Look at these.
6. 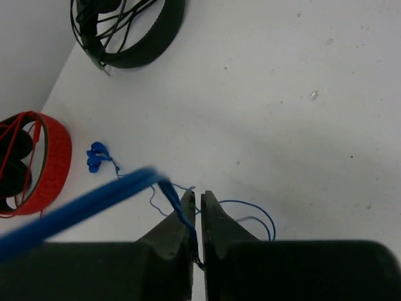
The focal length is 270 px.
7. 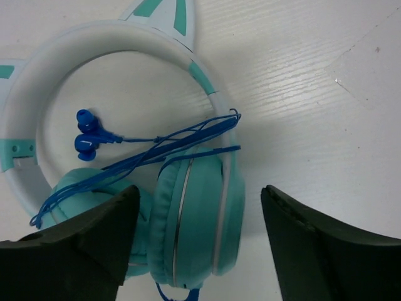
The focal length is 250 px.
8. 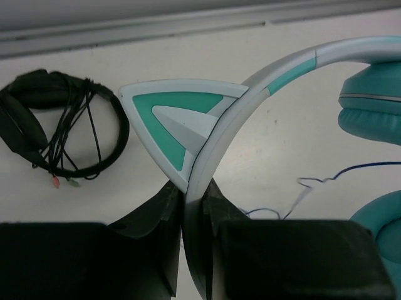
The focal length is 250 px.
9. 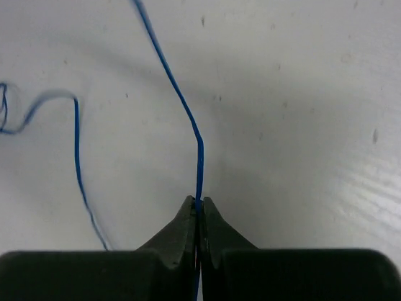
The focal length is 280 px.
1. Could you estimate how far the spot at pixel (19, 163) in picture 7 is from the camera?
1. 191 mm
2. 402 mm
1. 191 mm
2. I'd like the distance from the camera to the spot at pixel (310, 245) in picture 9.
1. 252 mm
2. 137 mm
2. 137 mm
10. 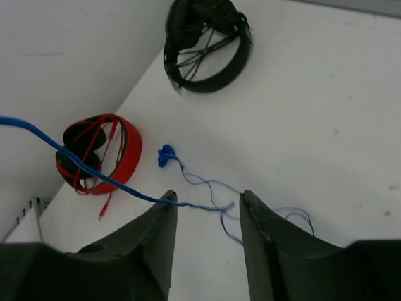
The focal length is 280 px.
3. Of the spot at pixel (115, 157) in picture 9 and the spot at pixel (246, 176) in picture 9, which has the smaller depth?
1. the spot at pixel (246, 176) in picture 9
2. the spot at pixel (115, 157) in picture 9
1. the spot at pixel (246, 176) in picture 9
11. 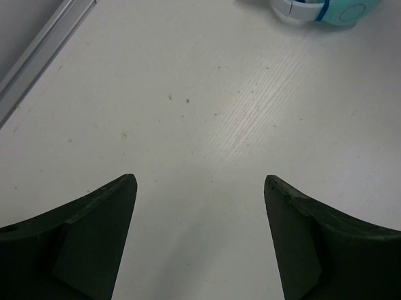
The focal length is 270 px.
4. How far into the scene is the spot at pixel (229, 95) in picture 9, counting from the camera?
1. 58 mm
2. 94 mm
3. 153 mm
3. 153 mm
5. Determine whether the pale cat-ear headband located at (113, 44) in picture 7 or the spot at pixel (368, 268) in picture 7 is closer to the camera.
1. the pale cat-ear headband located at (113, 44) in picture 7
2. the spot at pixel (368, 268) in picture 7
2. the spot at pixel (368, 268) in picture 7
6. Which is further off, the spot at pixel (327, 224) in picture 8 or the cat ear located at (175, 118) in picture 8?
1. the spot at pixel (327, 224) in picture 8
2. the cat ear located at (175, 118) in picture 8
2. the cat ear located at (175, 118) in picture 8
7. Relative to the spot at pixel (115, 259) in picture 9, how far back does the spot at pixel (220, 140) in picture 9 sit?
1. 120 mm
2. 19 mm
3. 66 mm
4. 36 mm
1. 120 mm
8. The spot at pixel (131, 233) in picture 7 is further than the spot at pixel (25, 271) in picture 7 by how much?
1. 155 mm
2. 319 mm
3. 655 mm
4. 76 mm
4. 76 mm
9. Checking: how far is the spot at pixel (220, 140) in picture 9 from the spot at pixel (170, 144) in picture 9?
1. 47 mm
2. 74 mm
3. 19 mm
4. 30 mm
4. 30 mm
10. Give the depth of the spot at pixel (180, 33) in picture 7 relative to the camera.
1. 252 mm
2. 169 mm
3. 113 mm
2. 169 mm
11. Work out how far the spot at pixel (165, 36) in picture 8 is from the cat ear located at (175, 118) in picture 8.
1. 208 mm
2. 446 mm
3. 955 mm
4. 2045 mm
2. 446 mm
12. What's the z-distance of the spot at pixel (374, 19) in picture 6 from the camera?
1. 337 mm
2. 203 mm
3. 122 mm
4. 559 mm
2. 203 mm
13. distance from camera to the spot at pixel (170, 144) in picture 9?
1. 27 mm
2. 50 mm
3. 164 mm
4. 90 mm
3. 164 mm
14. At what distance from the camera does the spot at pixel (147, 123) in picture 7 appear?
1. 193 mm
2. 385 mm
1. 193 mm
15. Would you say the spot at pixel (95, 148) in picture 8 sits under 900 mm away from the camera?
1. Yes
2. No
1. Yes
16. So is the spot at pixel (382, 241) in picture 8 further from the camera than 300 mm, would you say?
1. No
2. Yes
1. No
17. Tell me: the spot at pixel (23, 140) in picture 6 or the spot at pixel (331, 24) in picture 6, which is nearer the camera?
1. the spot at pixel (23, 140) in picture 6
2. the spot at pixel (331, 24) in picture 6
2. the spot at pixel (331, 24) in picture 6
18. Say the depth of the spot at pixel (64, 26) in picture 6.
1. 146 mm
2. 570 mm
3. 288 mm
2. 570 mm
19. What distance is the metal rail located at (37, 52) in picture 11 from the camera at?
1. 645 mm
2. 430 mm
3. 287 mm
2. 430 mm
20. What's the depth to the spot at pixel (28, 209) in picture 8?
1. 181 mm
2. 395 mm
2. 395 mm
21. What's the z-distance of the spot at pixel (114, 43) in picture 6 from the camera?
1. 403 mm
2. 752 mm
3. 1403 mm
1. 403 mm
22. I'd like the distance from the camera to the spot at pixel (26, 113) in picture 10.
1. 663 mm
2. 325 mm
1. 663 mm
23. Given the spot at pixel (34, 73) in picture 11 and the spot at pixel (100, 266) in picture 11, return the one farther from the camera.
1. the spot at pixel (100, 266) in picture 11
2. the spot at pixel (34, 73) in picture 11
2. the spot at pixel (34, 73) in picture 11
